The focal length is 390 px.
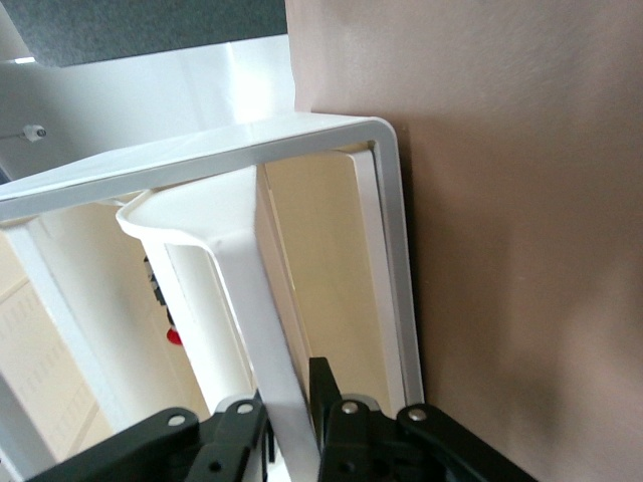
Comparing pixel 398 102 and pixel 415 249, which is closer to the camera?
pixel 398 102

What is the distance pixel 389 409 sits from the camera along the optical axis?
0.328 meters

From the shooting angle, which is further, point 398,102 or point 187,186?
point 398,102

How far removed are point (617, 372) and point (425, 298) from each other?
149 millimetres

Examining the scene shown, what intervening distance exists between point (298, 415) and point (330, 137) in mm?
151

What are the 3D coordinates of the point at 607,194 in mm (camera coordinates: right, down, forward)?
(78, -14, 107)

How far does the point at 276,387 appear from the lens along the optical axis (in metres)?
0.122

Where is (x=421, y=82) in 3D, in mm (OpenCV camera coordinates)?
(51, -85, 203)

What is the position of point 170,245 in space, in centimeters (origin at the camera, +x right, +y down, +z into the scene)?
(-9.2, 0.0, 23.2)

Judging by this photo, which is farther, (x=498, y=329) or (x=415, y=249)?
(x=415, y=249)

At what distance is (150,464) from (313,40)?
1.427 feet

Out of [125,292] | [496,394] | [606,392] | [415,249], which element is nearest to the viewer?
[606,392]

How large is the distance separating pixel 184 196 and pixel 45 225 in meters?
0.111

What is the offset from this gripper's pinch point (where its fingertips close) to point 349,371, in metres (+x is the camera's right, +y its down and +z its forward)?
(0.033, 0.054, 0.195)

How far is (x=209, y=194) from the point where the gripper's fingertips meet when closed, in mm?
93

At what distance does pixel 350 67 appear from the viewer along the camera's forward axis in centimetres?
32.1

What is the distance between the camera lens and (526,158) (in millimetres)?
136

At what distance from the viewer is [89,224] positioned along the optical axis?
275 millimetres

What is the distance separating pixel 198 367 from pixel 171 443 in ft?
0.558

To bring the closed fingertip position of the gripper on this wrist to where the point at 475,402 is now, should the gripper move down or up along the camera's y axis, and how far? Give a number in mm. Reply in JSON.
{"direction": "down", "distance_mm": 26}

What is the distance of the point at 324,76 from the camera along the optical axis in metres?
0.417

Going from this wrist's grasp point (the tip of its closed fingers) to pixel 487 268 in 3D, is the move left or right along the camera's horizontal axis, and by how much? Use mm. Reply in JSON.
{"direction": "right", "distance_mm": 85}

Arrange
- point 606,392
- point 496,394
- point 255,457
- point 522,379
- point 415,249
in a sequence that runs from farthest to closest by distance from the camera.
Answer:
point 415,249 > point 496,394 > point 522,379 > point 606,392 > point 255,457

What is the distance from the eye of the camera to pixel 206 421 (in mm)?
120

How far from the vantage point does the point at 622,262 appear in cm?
10.7

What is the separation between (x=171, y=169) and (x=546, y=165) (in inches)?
7.00

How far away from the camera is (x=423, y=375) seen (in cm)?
30.4
